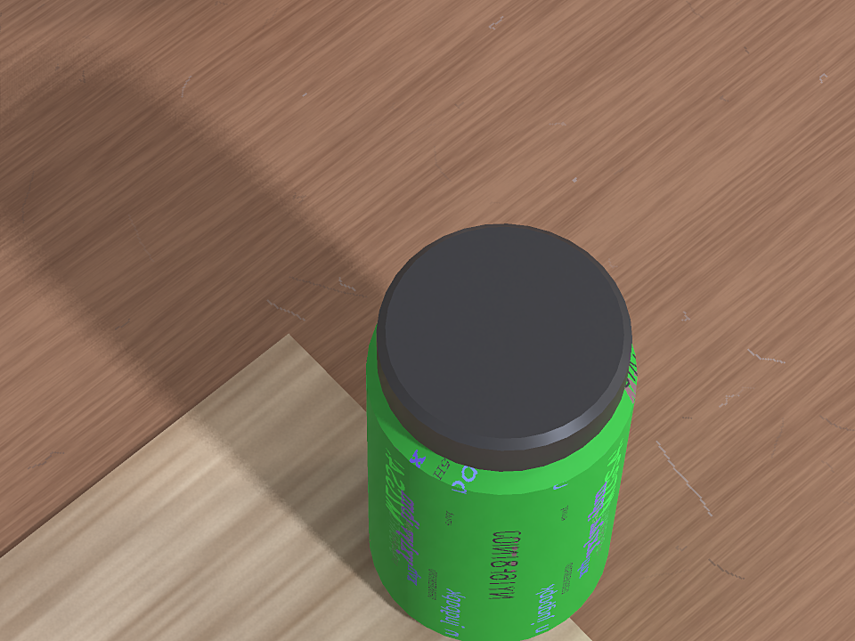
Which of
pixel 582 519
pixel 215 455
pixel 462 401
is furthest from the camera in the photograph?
pixel 215 455

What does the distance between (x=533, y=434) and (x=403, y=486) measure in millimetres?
47

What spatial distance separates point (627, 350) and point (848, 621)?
0.448 ft

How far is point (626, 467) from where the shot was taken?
75.0 cm

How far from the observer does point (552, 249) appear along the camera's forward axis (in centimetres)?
64.3

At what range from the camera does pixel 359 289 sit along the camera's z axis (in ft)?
2.54

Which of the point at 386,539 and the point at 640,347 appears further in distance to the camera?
the point at 640,347

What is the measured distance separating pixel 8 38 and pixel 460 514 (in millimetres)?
240

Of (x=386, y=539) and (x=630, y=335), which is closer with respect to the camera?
(x=630, y=335)

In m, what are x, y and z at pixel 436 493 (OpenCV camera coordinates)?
(0.002, 0.039, 0.646)

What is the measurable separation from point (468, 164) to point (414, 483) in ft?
0.55

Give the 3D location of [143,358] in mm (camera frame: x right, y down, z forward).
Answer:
(-76, 10, 764)

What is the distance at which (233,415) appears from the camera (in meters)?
0.75

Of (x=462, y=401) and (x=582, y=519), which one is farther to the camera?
(x=582, y=519)

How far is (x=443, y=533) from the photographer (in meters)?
0.66

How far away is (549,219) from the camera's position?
785 millimetres

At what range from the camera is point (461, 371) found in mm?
629

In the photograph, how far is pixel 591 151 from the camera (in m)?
0.80

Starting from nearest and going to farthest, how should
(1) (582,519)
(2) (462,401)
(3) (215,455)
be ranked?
(2) (462,401) < (1) (582,519) < (3) (215,455)

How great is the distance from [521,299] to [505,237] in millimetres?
16

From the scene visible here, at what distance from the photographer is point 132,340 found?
2.514 feet

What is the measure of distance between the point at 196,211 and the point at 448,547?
159mm

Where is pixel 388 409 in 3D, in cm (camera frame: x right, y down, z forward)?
(-0.9, 2.0, 64.3)
